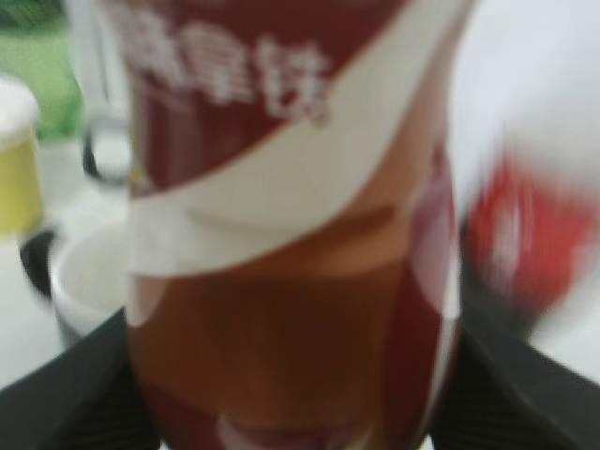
What distance separates the surface at (188, 307) from the surface at (557, 336)? Answer: The distance separating the surface at (188, 307) and the surface at (557, 336) is roughly 31 cm.
How far away from the viewer does the surface at (81, 359) sit? Answer: The distance between the lens and the surface at (81, 359) is 8 cm.
Find the depth of the surface at (105, 373). Answer: Seen from the camera, the surface at (105, 373) lies at a depth of 7 cm.
